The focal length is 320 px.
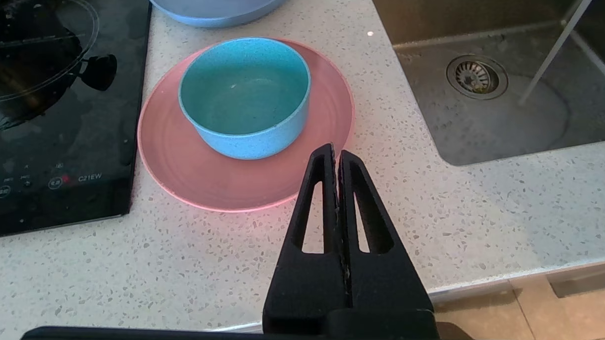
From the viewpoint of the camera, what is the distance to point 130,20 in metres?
0.429

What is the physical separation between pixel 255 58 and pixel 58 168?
0.232 meters

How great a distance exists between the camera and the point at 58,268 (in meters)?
0.285

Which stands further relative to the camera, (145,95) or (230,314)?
(145,95)

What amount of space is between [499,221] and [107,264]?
35.2cm

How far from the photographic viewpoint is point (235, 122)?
331 mm

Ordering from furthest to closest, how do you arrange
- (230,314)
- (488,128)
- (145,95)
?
(488,128), (145,95), (230,314)

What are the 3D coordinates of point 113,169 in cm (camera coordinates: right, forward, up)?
(-19.1, 32.3, 0.1)

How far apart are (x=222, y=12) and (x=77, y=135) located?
0.236 metres

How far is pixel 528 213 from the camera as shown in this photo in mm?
286

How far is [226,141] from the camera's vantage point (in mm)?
275

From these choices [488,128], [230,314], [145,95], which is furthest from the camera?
[488,128]

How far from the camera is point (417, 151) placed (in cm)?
31.8

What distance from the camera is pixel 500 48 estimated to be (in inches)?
26.14

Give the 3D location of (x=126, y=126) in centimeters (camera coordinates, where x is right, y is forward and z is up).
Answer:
(-19.1, 34.7, 4.7)

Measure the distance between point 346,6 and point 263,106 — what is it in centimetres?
20.9

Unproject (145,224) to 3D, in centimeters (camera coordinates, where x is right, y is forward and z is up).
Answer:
(-14.8, 30.1, -5.2)

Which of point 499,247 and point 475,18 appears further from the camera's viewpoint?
point 475,18

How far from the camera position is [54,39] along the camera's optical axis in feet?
1.372

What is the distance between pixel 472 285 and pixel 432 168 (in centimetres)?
10.9

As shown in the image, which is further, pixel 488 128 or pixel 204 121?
pixel 488 128

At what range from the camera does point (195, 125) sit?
271 mm

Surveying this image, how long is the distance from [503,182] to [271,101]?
0.240 m
